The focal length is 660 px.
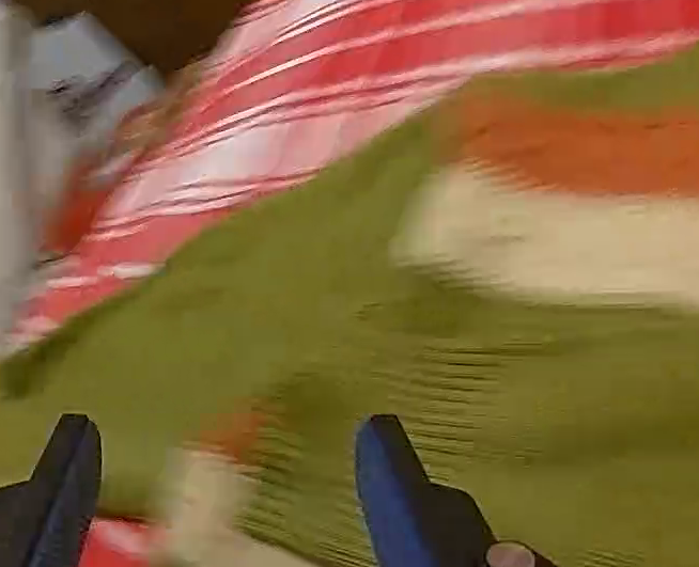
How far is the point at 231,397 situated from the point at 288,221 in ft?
0.275

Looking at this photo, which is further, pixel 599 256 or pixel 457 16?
pixel 457 16

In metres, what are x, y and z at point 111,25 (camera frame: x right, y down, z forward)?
(-0.598, -0.675, 1.524)

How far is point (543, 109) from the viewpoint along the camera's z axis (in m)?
0.235

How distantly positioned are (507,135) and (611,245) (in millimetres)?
62

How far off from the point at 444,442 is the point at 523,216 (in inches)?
3.17

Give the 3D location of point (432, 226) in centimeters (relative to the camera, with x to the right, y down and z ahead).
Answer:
(2.8, -1.9, 22.2)

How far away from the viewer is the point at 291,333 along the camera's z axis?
0.242m

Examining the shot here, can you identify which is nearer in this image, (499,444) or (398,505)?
(398,505)

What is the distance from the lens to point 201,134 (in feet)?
1.380

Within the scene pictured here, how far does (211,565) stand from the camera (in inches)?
7.37

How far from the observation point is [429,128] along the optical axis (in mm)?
257

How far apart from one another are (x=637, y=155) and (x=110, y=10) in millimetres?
1580

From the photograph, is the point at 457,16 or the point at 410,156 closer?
the point at 410,156

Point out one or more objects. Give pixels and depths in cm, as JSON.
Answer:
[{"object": "green sleeve", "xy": [155, 367], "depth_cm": 27.6}]

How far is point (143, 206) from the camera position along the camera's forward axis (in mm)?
400

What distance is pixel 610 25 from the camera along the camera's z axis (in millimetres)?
254

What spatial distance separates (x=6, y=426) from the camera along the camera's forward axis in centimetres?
31.9
